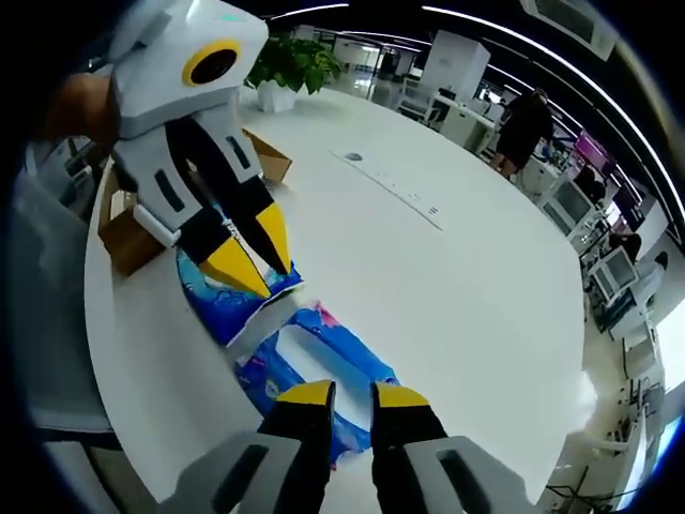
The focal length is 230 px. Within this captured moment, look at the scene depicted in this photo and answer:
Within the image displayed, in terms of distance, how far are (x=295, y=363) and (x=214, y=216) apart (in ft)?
0.362

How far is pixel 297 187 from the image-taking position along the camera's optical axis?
14.11 inches

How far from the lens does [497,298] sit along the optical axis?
0.310 meters

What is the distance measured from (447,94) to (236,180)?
5668 millimetres

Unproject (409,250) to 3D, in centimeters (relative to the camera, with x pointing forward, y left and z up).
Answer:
(32.5, -8.5, 3.7)

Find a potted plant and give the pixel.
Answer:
(291, 64)

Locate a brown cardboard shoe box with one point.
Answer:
[134, 238]

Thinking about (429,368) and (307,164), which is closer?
(429,368)

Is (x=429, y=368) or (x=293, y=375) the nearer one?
(x=293, y=375)

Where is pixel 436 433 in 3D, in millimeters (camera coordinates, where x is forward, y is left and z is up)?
(60, -29, -55)

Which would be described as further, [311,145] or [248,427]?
[311,145]

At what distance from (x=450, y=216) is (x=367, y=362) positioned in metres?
0.349

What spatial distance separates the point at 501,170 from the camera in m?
1.934

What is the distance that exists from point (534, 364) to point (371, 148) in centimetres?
58.6

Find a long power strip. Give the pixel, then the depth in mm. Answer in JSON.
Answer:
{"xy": [398, 191], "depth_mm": 411}

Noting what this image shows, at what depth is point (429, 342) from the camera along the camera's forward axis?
0.812ft

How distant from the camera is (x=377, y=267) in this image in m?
0.294

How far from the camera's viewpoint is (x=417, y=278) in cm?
29.7

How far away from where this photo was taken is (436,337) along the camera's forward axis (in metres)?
0.252

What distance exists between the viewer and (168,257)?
23.6 cm
